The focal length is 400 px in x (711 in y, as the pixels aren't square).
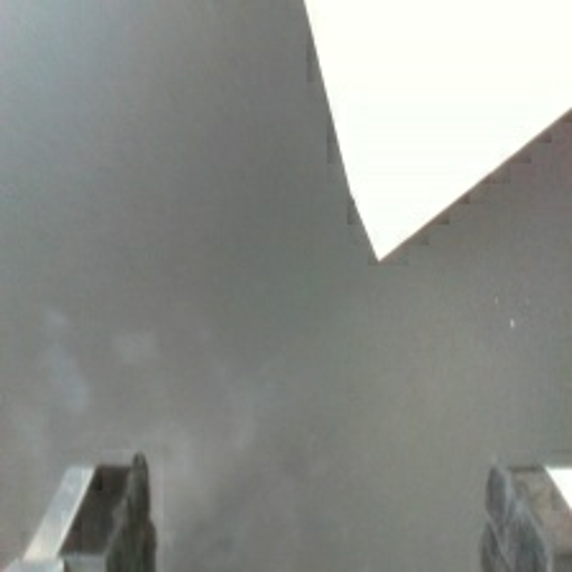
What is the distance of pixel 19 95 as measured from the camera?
140 millimetres

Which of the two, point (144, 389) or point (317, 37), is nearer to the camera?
point (317, 37)

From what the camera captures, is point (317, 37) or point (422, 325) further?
point (422, 325)

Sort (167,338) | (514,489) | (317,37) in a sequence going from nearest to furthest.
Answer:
1. (514,489)
2. (317,37)
3. (167,338)

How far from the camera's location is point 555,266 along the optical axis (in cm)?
16.1

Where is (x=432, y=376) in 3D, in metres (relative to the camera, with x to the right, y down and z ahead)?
(0.060, 0.023, 0.170)

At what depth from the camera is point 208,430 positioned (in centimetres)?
17.2

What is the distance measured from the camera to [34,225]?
0.492ft

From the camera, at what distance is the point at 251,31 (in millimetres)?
138

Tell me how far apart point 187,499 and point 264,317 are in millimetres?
60

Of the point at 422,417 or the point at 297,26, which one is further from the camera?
the point at 422,417

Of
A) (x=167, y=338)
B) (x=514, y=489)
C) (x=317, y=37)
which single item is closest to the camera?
(x=514, y=489)

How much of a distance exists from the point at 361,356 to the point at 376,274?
0.069 feet

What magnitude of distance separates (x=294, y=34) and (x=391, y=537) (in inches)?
5.21

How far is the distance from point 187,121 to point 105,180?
0.107ft

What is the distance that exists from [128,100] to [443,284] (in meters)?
0.124

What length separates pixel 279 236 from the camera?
0.507 feet

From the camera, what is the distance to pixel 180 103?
14.2 centimetres

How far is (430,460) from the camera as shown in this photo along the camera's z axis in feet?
0.587

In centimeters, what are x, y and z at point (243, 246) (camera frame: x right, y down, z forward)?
(-1.8, -0.8, 15.5)

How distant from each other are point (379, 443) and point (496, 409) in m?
0.051

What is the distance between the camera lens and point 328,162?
0.489 feet

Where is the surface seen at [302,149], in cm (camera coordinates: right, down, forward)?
(0.5, -2.7, 14.8)
